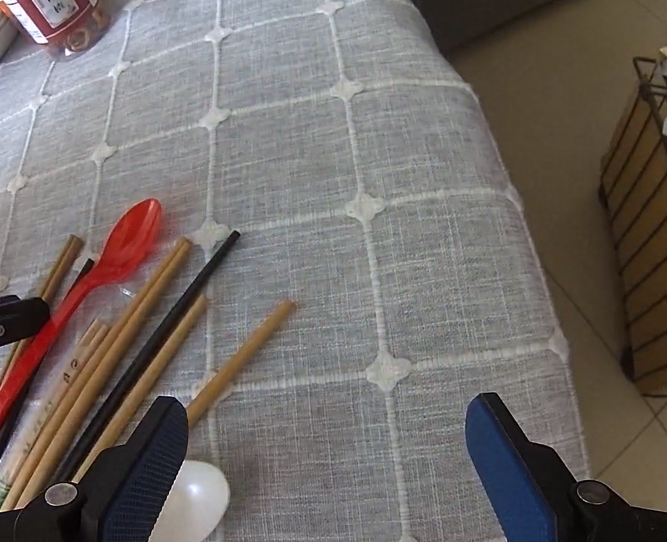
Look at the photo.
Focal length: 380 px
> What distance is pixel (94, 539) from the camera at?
It's 0.061 m away.
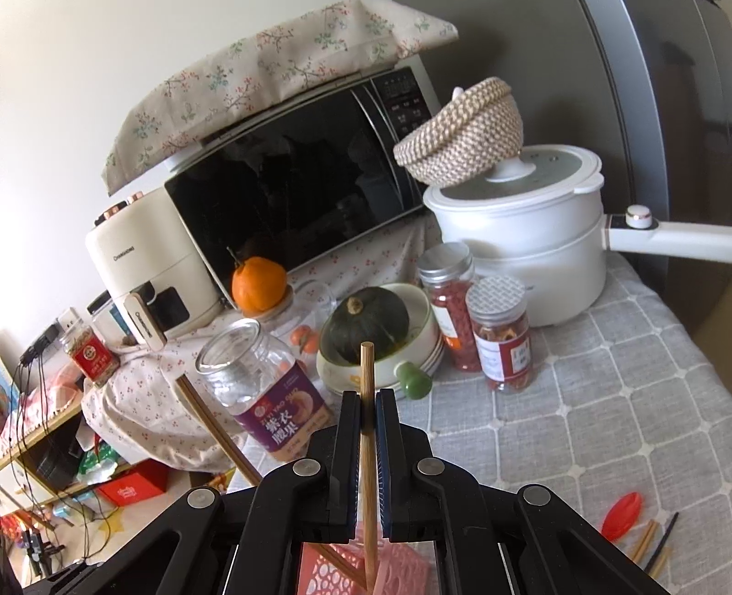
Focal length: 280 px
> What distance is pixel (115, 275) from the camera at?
It's 0.527 m away.
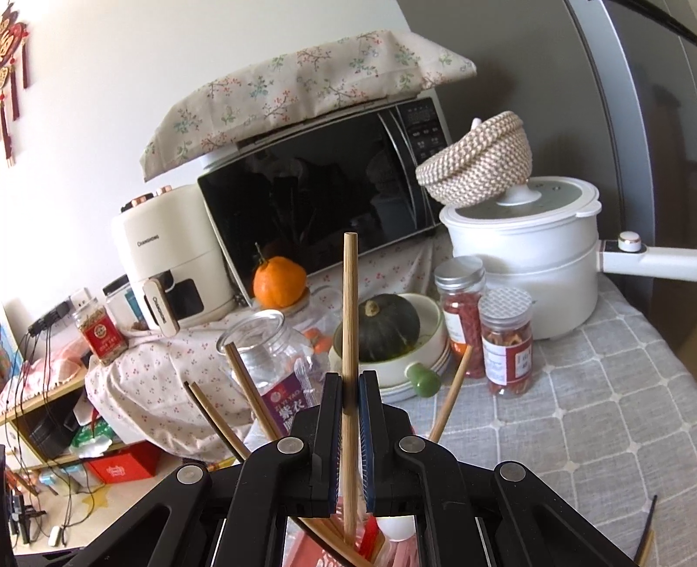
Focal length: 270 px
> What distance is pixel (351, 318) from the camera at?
It's 0.131 m away.
